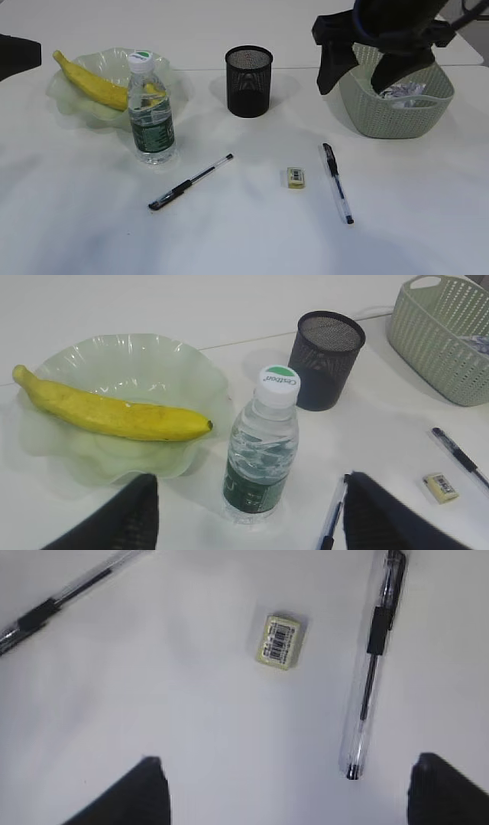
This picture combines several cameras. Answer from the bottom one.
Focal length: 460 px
Report the depth value at the eraser seen at (282,642). [m]

0.295 meters.

